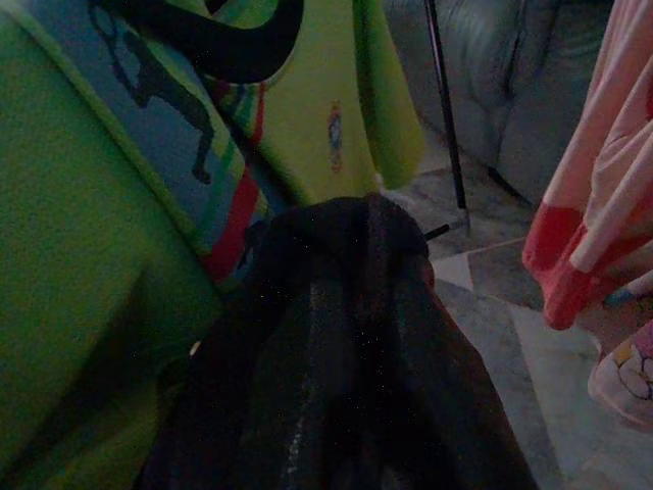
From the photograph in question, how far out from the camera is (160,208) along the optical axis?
103mm

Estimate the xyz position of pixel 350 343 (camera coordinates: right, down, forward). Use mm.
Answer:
(3, 15, 62)

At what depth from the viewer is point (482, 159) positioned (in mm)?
962

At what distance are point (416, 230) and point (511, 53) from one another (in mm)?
809

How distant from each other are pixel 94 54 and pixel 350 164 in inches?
8.83

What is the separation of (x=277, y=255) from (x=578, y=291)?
0.51 meters

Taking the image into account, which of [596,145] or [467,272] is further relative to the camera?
[467,272]

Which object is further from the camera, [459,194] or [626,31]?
[459,194]

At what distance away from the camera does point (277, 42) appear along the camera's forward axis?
0.17 metres

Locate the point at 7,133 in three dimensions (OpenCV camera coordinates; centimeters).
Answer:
(-5.9, -2.0, 7.5)

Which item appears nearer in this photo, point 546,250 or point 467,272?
point 546,250

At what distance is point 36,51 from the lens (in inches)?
3.01

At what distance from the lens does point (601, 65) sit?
1.441 feet

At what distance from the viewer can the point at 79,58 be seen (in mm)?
82

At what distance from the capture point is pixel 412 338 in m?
0.06

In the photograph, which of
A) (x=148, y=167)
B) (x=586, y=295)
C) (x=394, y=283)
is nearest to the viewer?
(x=394, y=283)

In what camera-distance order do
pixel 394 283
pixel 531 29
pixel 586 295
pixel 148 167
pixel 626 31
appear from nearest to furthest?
pixel 394 283
pixel 148 167
pixel 626 31
pixel 586 295
pixel 531 29

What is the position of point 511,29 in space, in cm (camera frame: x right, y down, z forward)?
(32.0, -38.6, 73.6)

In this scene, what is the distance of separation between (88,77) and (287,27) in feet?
0.39

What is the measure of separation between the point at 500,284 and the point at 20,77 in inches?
33.92

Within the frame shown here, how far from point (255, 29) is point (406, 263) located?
0.405 feet

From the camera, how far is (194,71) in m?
0.12

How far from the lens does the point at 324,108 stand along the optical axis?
24.0 centimetres
